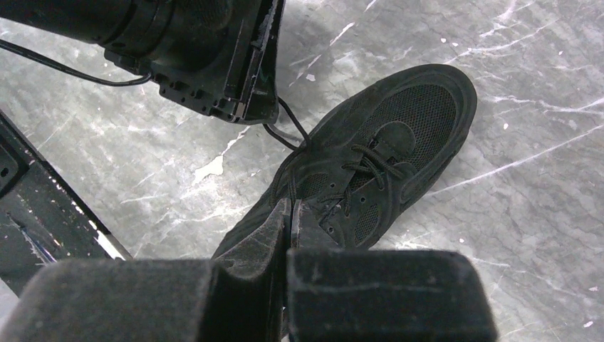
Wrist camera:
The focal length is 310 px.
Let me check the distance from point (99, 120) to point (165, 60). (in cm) 20.1 cm
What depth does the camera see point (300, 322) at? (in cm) 2.9 cm
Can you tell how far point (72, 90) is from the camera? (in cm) 31.5 cm
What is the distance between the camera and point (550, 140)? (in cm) 26.6 cm
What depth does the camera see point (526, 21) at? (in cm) 26.5 cm
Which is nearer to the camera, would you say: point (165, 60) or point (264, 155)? Point (165, 60)
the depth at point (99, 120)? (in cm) 31.3 cm
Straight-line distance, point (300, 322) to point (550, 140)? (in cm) 32.1 cm
